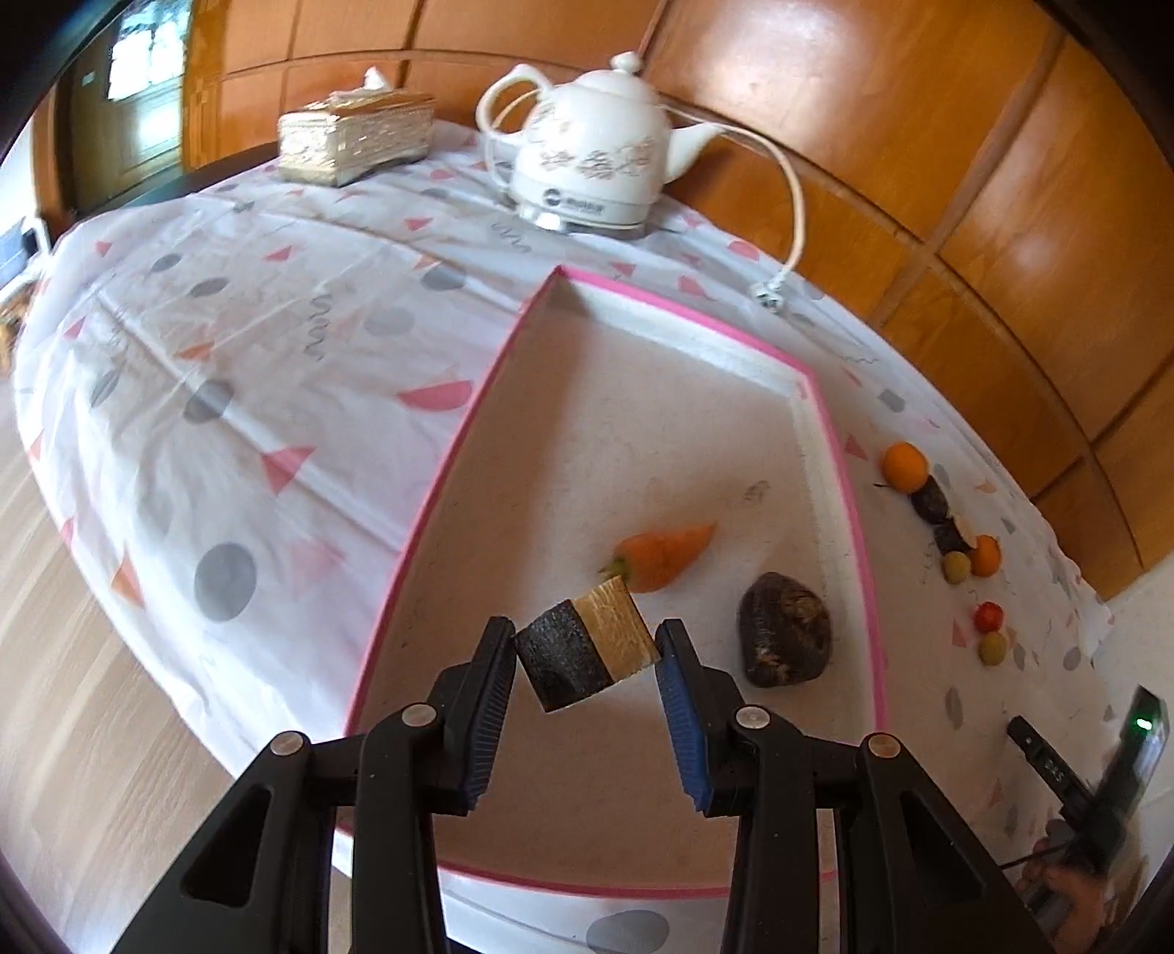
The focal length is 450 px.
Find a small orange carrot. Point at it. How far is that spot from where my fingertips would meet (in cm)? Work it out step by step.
Where the fingertips would meet: at (582, 628), depth ≈ 13.1 cm
Small orange carrot: at (665, 556), depth ≈ 16.5 cm
Ahead = object depth − fingertip depth = 16.5 − 13.1 = 3.4 cm
Right of the fingertips ≈ 3.0 cm
Down from the fingertips ≈ -1.8 cm
Total distance = √(ahead² + right² + down²) = √(3.4² + 3.0² + (-1.8)²) = 4.9 cm
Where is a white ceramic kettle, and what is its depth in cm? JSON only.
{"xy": [599, 177], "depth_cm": 31.7}
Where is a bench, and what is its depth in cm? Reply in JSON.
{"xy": [221, 353], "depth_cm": 18.1}
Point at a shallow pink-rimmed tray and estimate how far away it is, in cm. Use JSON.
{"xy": [448, 470], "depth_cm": 15.2}
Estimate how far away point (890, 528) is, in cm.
26.5
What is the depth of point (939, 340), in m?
0.39
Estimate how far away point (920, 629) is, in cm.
22.3
